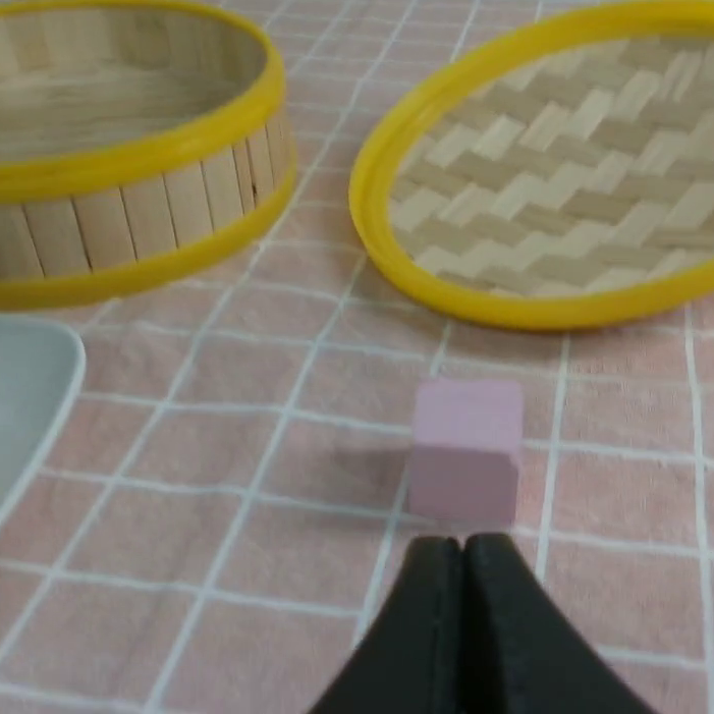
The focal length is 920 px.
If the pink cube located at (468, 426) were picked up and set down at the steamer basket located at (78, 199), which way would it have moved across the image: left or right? Left
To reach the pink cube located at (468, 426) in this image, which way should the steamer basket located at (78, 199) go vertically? Down
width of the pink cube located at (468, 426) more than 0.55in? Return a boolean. True
